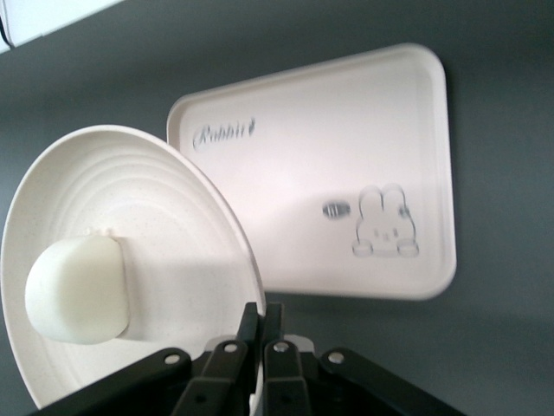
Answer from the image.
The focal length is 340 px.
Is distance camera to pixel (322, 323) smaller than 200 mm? No
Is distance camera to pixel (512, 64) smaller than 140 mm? No
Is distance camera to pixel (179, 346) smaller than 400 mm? Yes
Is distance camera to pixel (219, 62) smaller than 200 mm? No
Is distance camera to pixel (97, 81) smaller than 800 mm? Yes
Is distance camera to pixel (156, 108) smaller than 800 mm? Yes
